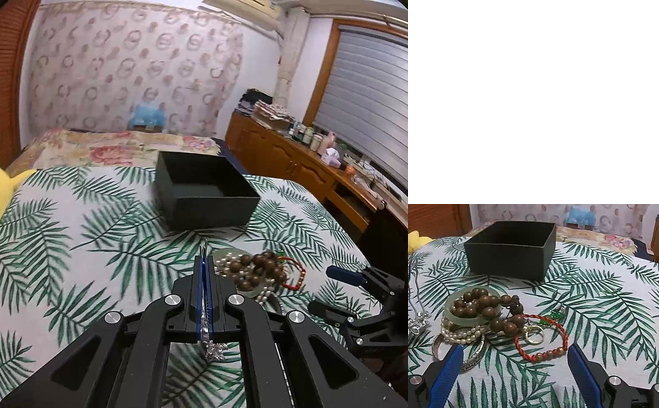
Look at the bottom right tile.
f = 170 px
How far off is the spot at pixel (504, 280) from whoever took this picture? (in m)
Approx. 0.257m.
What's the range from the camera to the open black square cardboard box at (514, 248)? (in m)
Approx. 0.222m.
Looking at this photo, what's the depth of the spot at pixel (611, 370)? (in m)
Approx. 0.146m.
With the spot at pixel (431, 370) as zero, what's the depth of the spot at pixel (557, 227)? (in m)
Approx. 1.258m.
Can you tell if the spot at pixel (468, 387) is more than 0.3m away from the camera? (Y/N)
N.
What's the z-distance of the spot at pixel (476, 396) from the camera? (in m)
Approx. 0.129m.
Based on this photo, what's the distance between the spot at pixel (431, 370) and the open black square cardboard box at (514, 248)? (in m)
Approx. 0.188m.
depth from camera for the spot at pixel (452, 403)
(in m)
Approx. 0.120m.
